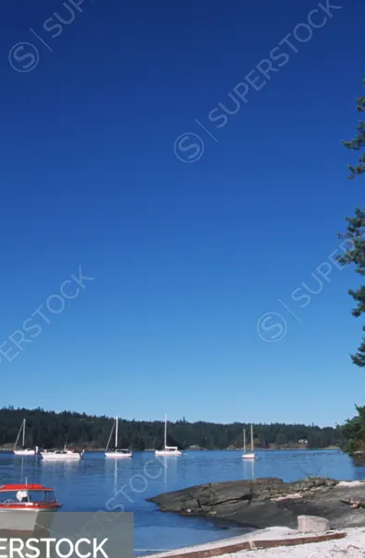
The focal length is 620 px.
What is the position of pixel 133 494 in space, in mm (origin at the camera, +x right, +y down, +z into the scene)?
(-4515, 19684, 57325)

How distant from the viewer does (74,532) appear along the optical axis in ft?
109

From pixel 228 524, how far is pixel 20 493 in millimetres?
11255

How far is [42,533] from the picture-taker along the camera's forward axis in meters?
31.8

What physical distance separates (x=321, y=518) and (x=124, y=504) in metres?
32.0

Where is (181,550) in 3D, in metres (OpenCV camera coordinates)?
(-0.04, 7.62, 17.73)

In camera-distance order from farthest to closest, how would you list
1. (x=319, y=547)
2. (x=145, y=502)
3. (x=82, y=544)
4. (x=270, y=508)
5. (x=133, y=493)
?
(x=133, y=493), (x=145, y=502), (x=270, y=508), (x=82, y=544), (x=319, y=547)

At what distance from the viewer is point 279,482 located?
142 ft

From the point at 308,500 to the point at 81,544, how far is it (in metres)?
10.9

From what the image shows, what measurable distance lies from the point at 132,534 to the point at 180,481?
49.1m

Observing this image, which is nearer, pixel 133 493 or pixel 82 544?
pixel 82 544

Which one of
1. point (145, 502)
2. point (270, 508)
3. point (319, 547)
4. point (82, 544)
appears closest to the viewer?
point (319, 547)

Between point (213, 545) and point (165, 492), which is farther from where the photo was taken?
point (165, 492)

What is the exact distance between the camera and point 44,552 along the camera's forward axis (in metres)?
26.5

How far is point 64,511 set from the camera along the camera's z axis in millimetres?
42313

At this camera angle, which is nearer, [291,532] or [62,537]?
[291,532]

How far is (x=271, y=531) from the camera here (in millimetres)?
20506

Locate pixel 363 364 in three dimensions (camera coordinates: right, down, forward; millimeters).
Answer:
(10475, 4931, 36111)

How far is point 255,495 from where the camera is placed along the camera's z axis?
3925cm

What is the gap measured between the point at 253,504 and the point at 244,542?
22.6 meters

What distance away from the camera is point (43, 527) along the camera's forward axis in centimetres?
3200

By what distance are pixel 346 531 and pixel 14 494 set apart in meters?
44.1

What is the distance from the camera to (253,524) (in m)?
31.4
